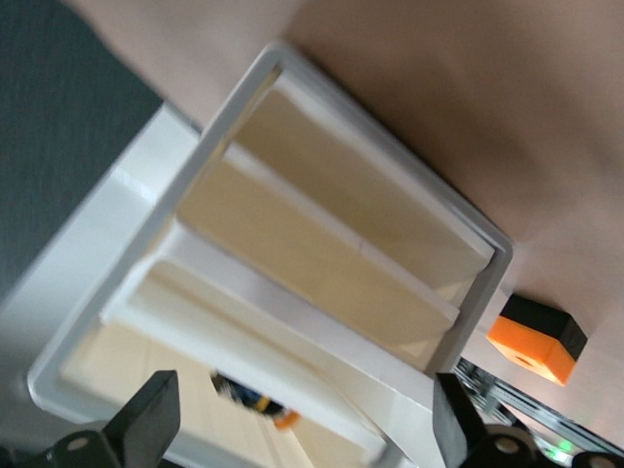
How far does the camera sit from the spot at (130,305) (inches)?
11.6 inches.

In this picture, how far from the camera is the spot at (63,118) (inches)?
89.6 inches.

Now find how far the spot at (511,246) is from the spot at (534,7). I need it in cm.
25.7 centimeters.

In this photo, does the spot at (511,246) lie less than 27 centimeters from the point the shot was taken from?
No.

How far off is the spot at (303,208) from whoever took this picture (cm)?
33.4 centimeters.

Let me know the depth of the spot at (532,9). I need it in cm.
17.7 centimeters.

